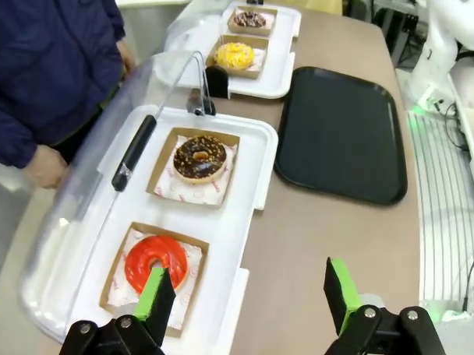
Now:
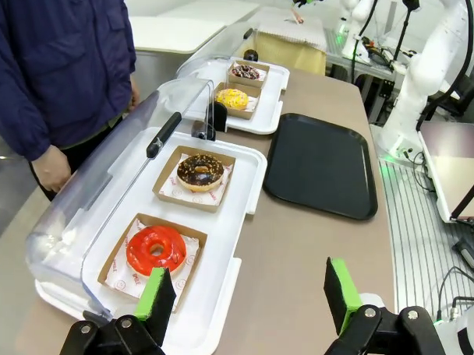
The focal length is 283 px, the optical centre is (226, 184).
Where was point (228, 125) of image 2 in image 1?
[230, 91]
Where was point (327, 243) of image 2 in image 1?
[348, 235]
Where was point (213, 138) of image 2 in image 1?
[212, 113]
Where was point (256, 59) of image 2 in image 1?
[261, 2]
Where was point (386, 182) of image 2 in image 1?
[415, 138]
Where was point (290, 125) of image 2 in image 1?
[304, 84]
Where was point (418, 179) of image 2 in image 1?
[450, 135]
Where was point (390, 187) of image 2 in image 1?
[419, 144]
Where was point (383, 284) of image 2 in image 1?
[407, 283]
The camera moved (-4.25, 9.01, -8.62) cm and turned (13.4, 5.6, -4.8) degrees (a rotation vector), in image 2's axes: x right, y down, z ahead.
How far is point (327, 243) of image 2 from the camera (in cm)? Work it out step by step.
Same point in image 1: (348, 235)
Lens distortion: too large to triangulate
Depth by eye ≈ 50.2 cm
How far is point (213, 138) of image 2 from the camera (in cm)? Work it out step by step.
Same point in image 1: (212, 113)
Lens distortion: small
With the camera's turn undone = (212, 113) rotated by (-13.4, -5.6, 4.8) degrees = (188, 178)
Disparity in y = 178 - 138 = 40 px
Pixels from centre = 178 - 184 = -6 px
Depth = (focal length * move down - pixels from centre * move ahead) / disparity = (283 * 9.01 - (-6) * (-8.62)) / 40 = (2549.83 - 51.72) / 40 = 2498.11 / 40 = 62.5 cm
